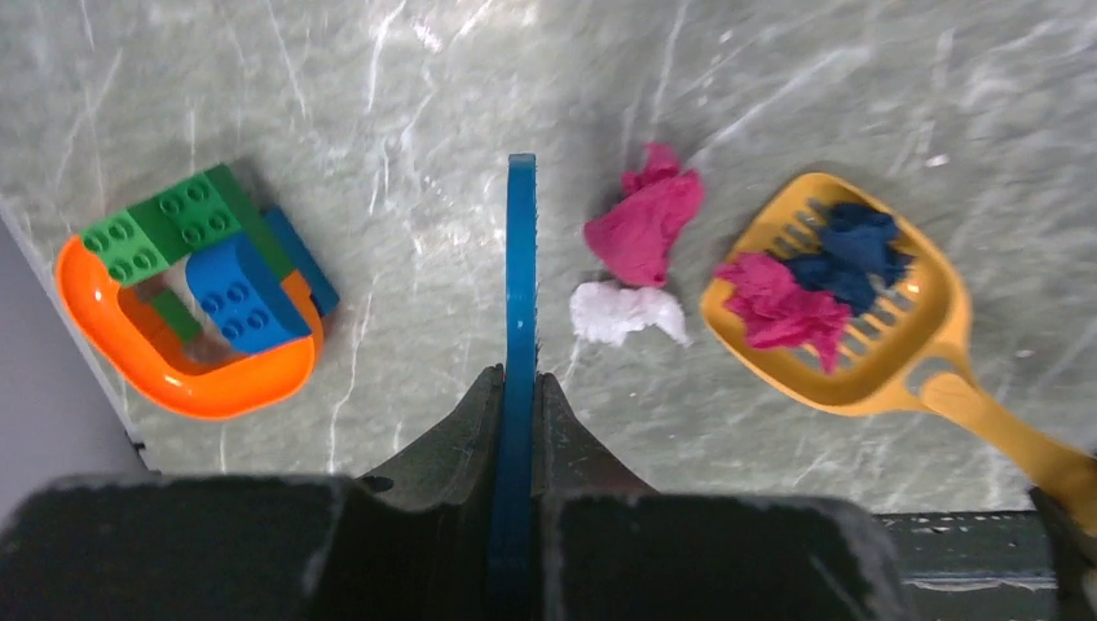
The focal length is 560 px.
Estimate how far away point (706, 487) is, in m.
0.396
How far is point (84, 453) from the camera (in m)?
0.400
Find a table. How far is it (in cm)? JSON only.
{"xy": [388, 78], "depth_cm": 27.7}
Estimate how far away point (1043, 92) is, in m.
0.264
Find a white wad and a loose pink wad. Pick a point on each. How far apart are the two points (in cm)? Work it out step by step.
White wad: at (628, 315), depth ≈ 31.3 cm
Loose pink wad: at (643, 227), depth ≈ 26.8 cm
Difference across the image ≈ 4.2 cm
Depth difference = 31.3 − 26.8 = 4.5 cm
Total distance = √(difference across the image² + depth difference²) = √(4.2² + 4.5²) = 6.2 cm
